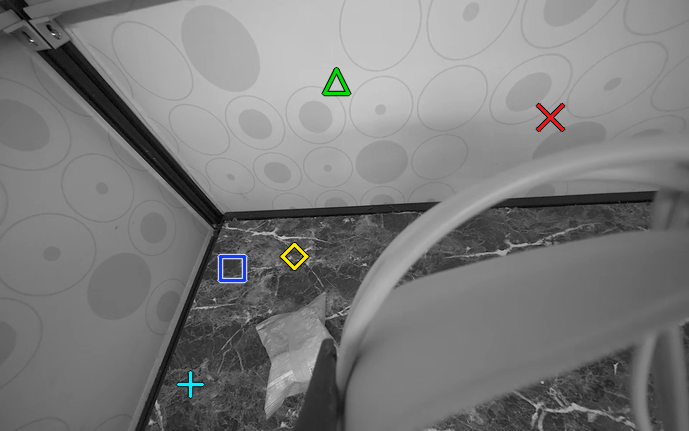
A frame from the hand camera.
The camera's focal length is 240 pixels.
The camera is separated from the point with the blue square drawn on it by 520 millimeters.
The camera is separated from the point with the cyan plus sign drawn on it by 407 millimeters.
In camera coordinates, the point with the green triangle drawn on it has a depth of 371 millimeters.
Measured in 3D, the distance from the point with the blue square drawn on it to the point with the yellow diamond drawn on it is 140 millimeters.
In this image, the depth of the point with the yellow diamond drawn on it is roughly 512 millimeters.
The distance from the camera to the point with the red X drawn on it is 397 millimeters.
